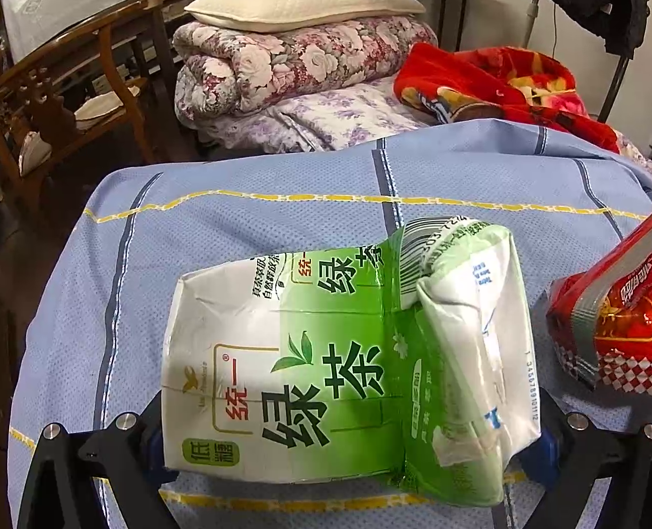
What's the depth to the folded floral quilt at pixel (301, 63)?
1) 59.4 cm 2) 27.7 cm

1

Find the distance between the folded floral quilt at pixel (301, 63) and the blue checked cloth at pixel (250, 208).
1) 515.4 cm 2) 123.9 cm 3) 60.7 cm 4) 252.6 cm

3

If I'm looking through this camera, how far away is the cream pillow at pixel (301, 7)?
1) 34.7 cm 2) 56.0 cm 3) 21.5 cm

2

